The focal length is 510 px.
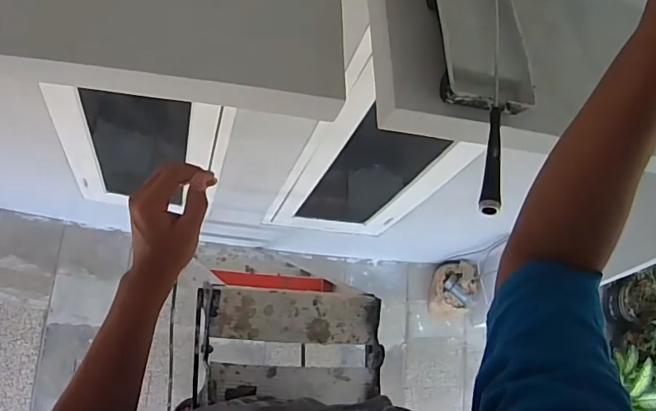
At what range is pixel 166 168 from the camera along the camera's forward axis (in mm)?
472

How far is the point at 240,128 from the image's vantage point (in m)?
1.523

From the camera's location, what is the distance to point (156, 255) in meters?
0.485

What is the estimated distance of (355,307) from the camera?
0.812 metres

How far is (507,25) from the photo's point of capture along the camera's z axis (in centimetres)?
72.7

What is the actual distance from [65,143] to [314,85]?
134.4cm

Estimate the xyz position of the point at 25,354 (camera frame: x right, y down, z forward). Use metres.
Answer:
(-1.474, 0.820, 2.175)

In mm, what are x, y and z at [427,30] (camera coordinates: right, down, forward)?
(162, -259, 740)

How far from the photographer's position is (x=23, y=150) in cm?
169.7

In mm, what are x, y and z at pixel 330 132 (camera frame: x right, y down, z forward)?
(10, -233, 1639)

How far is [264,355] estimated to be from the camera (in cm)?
257.7

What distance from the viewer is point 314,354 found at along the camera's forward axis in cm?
270.9

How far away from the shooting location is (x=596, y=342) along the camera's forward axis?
1.017 feet

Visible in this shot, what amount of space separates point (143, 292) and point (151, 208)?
90 millimetres
